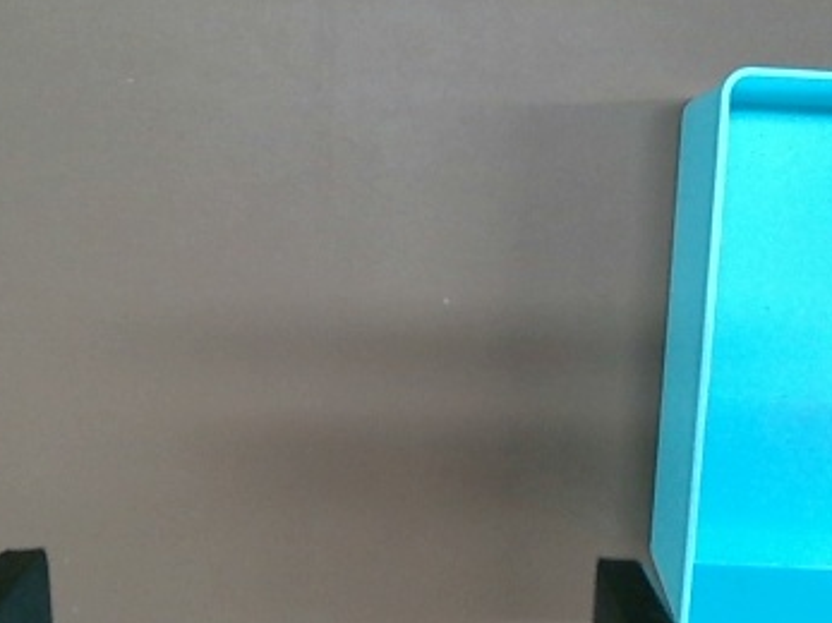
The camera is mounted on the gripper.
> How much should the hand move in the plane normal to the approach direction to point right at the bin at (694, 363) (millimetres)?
Move the gripper 180 millimetres to the right and 46 millimetres down.
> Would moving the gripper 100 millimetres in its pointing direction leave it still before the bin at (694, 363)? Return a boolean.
True
